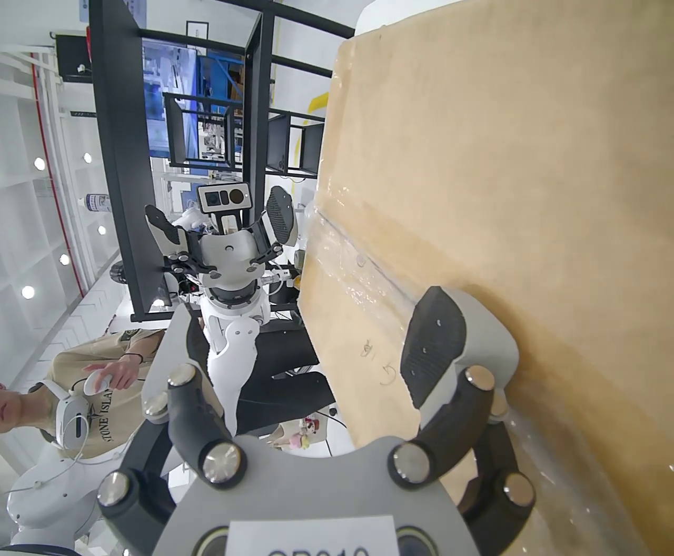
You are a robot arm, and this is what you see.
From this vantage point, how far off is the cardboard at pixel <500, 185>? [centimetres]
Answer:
I'd estimate 8.7 cm.
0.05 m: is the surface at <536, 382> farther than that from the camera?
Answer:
yes
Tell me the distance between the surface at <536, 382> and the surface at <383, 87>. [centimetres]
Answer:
It comes to 15.6 cm.
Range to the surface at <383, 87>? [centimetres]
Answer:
Roughly 13.6 cm from the viewpoint.
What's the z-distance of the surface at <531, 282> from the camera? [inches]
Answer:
It's roughly 3.2 in from the lens.
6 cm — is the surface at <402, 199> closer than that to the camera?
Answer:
no
